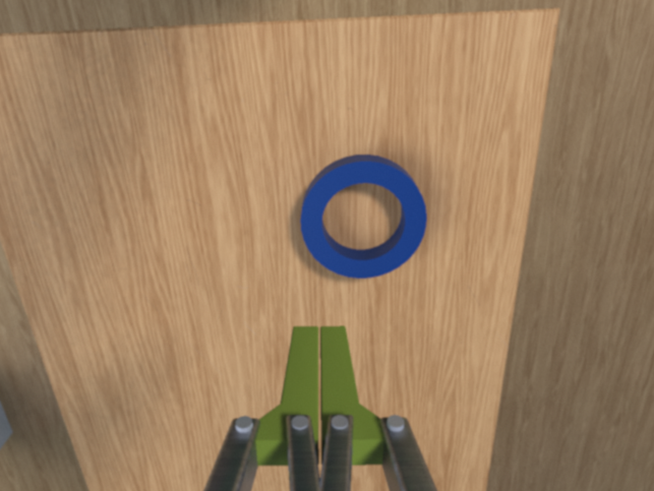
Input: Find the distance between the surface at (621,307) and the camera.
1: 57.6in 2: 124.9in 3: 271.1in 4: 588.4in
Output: 1
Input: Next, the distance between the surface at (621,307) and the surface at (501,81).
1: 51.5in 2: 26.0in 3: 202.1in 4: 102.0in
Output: 1
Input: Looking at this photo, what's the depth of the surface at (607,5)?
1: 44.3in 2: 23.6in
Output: 1
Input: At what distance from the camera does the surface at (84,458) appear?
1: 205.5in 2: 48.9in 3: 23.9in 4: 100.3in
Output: 3
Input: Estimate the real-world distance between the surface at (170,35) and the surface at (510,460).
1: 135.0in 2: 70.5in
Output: 2
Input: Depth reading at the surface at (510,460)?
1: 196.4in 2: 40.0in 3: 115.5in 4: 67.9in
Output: 4
